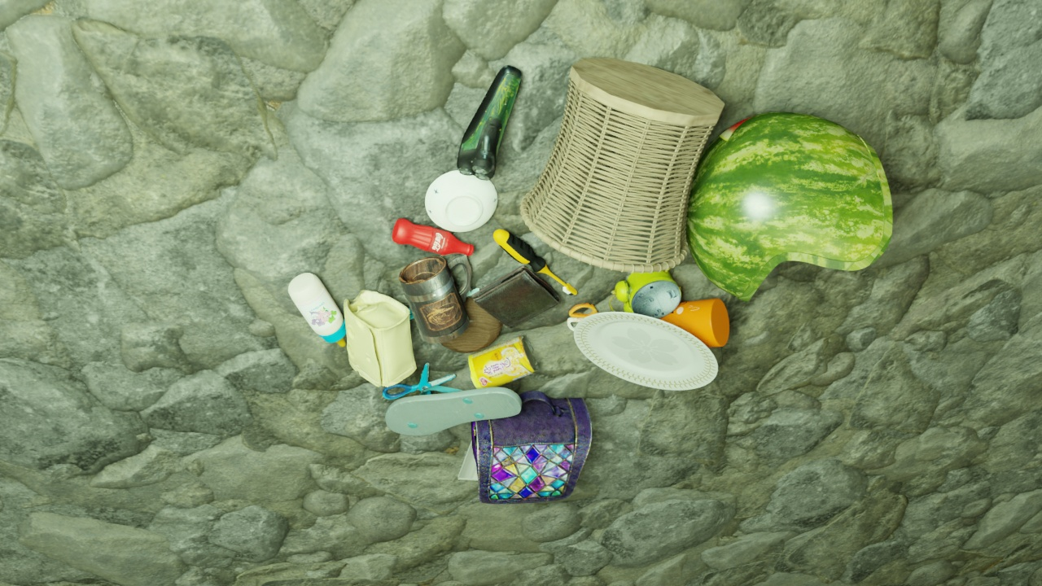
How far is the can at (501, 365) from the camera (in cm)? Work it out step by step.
Endpoints: (470, 375), (527, 353)
Actual size ≈ 10.3 cm
Size in pixels = √((527 − 470)² + (375 − 353)²) = 61 px
Focal length ≈ 750 px
Distance = focal length × actual size / size in pixels = 750 × 10.3 / 61 = 126.6 cm
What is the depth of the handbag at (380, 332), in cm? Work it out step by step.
Endpoints: (377, 292), (377, 387)
Actual size ≈ 14.6 cm
Size in pixels = 387 − 292 = 95 px
Distance = focal length × actual size / size in pixels = 750 × 14.6 / 95 = 115.3 cm
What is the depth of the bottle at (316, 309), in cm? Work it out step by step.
Endpoints: (297, 275), (344, 347)
Actual size ≈ 13.1 cm
Size in pixels = √((344 − 297)² + (347 − 275)²) = 86 px
Distance = focal length × actual size / size in pixels = 750 × 13.1 / 86 = 114.2 cm
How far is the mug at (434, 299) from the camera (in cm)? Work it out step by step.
Endpoints: (434, 256), (434, 343)
Actual size ≈ 13.2 cm
Size in pixels = 343 − 256 = 87 px
Distance = focal length × actual size / size in pixels = 750 × 13.2 / 87 = 113.8 cm
